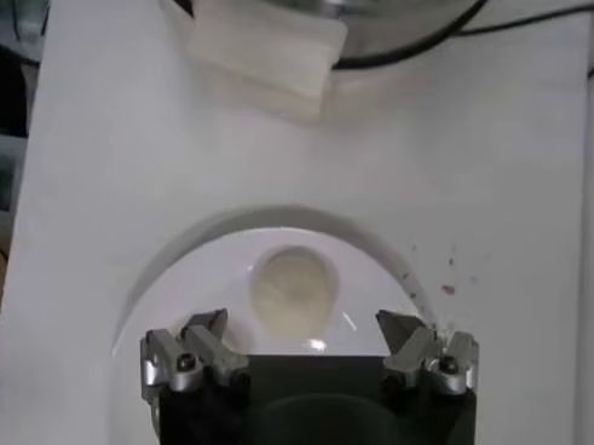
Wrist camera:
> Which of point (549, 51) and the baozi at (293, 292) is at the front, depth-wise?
the baozi at (293, 292)
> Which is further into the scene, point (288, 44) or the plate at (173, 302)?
the plate at (173, 302)
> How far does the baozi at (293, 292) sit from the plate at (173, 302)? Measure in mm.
117 millimetres
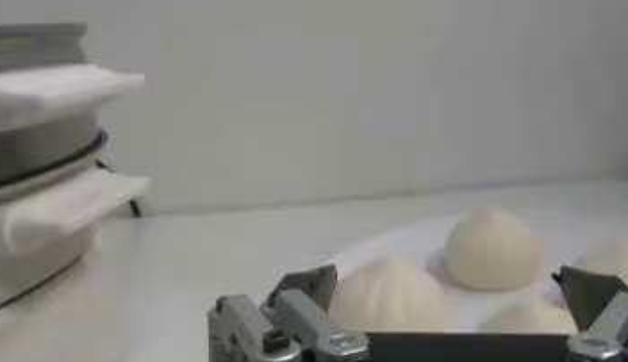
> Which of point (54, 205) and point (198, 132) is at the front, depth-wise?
point (54, 205)
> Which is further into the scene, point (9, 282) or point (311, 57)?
point (311, 57)
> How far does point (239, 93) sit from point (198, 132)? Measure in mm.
63 millimetres
